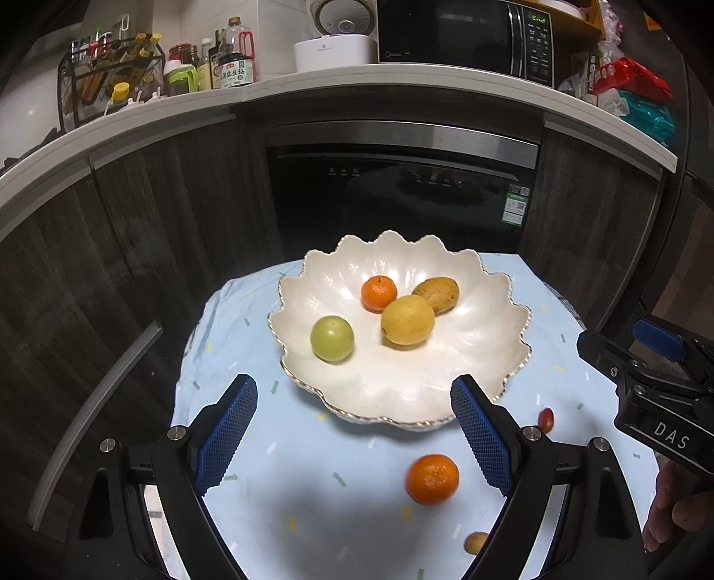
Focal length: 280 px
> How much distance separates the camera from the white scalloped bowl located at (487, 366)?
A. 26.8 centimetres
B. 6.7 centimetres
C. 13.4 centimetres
A. 26.8 centimetres
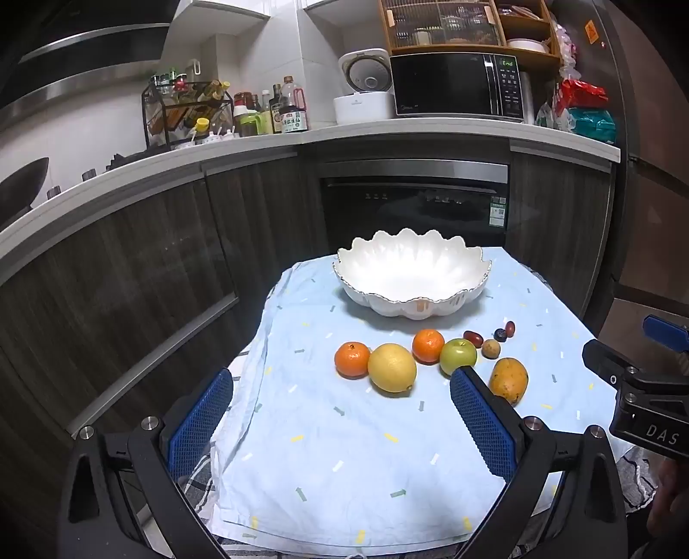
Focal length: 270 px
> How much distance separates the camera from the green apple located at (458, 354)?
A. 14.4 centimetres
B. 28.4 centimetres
B. 28.4 centimetres
